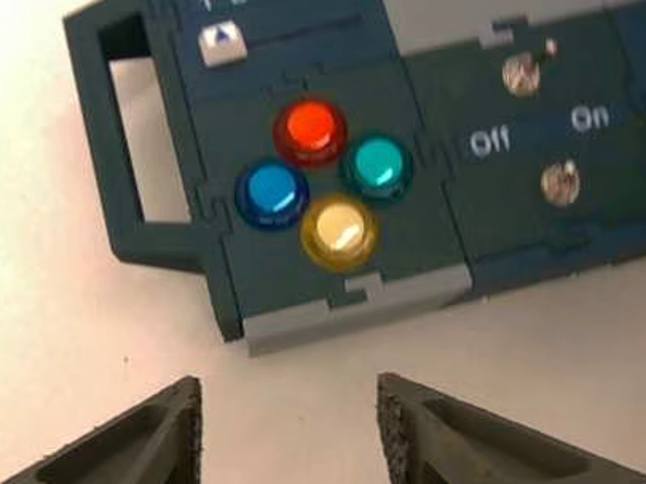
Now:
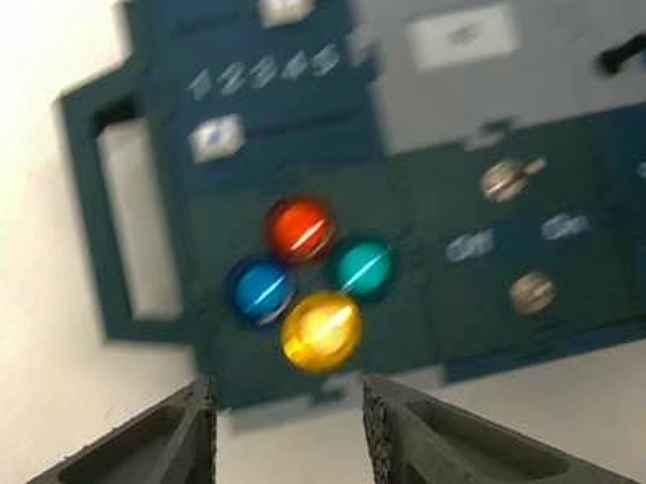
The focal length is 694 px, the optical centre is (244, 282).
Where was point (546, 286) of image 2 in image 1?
[576, 176]
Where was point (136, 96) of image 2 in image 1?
[139, 17]
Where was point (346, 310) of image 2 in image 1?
[363, 210]
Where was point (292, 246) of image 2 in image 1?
[302, 149]
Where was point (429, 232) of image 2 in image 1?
[445, 129]
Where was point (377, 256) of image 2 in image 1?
[392, 154]
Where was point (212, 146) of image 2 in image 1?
[216, 53]
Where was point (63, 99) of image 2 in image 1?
[65, 21]
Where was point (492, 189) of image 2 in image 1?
[513, 84]
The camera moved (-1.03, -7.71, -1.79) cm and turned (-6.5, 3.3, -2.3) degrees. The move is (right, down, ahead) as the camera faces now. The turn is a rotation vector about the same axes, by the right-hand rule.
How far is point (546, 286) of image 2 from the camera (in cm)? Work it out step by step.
Match in image 1: (576, 176)
Lens distortion: small
Corrected for the turn = (576, 176) rotated by (6.5, -3.3, 2.3) degrees = (540, 110)
Disparity in y = 110 - 286 = -176 px
Pixels from centre = 110 - 282 = -172 px
Depth = (focal length * move down - pixels from centre * move ahead) / disparity = (694 * (-7.71) - (-172) * (-1.79)) / (-176) = (-5350.74 - 307.88) / (-176) = -5658.62 / (-176) = 32.2 cm
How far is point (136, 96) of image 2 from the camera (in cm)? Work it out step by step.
Match in image 1: (139, 17)
Lens distortion: small
Corrected for the turn = (139, 17) rotated by (6.5, -3.3, 2.3) degrees = (104, -86)
Disparity in y = -86 - 96 = -182 px
Pixels from centre = -86 - 282 = -368 px
Depth = (focal length * move down - pixels from centre * move ahead) / disparity = (694 * (-7.71) - (-368) * (-1.79)) / (-182) = (-5350.74 - 658.72) / (-182) = -6009.46 / (-182) = 33.0 cm
